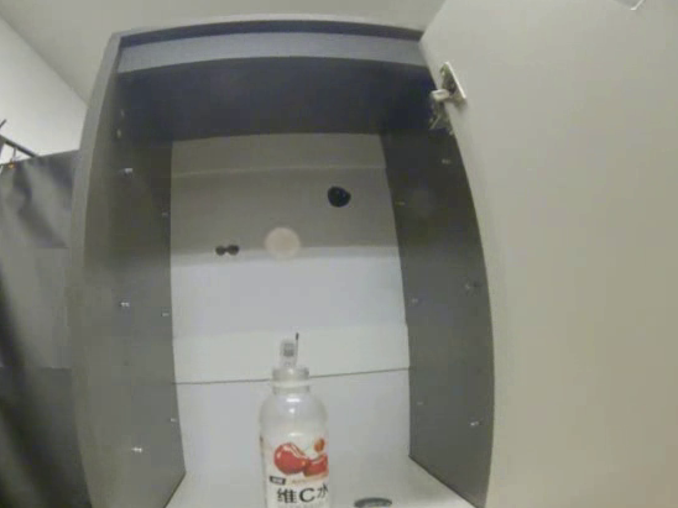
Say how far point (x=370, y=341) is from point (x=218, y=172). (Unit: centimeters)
40.5cm
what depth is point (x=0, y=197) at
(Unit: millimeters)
898mm
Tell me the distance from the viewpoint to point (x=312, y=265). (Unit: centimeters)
61.9cm
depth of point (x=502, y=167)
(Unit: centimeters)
32.2cm
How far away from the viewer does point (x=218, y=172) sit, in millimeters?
641mm
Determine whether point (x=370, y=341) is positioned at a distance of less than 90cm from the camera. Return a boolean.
true
